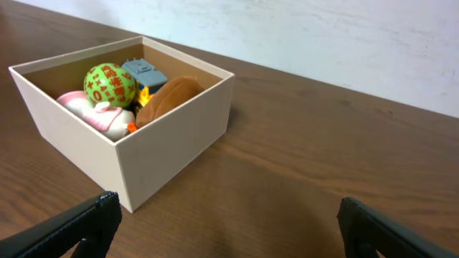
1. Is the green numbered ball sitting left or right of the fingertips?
left
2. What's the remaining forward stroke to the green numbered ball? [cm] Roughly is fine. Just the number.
22
